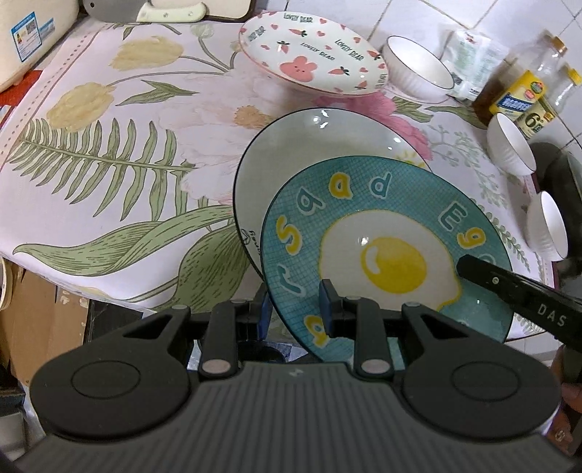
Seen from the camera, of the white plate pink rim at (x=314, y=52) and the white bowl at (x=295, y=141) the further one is the white plate pink rim.
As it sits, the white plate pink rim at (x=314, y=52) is 1.0 inches tall.
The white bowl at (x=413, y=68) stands 2.3 inches high.
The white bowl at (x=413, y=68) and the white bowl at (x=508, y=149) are 7.8 inches apart.
